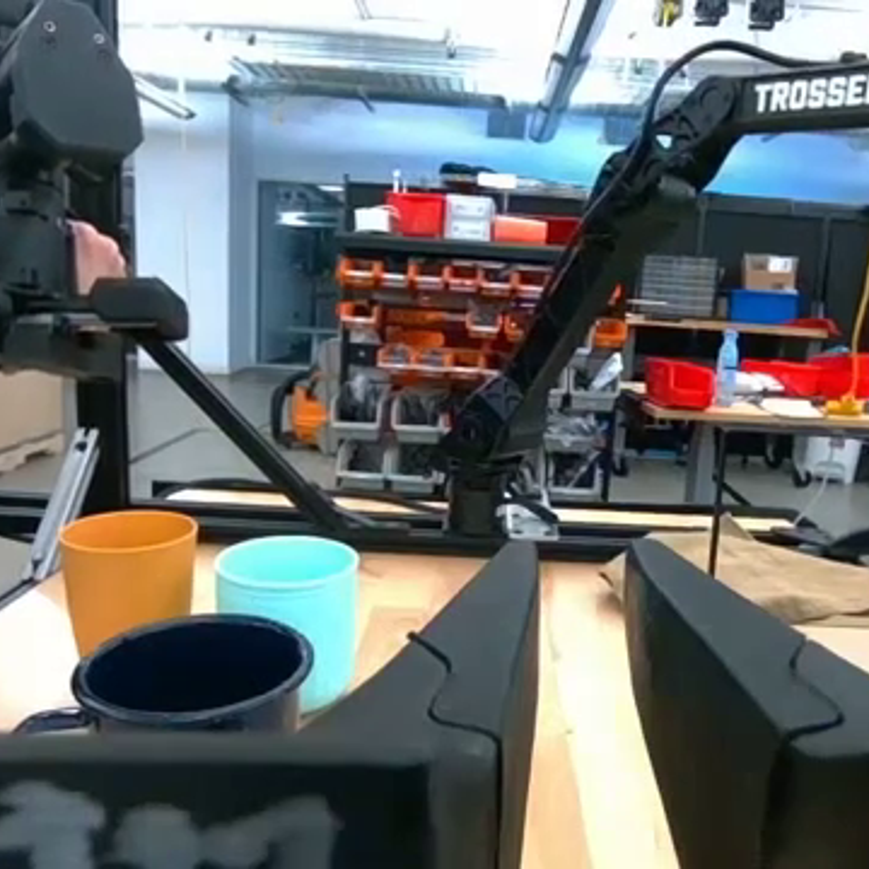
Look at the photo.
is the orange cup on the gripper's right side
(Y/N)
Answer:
N
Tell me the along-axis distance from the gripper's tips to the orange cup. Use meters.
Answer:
For the fingertips to be even with the orange cup, the arm must advance 0.291 m.
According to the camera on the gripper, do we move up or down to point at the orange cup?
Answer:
In my own camera frame, to point at the orange cup I have to go down.
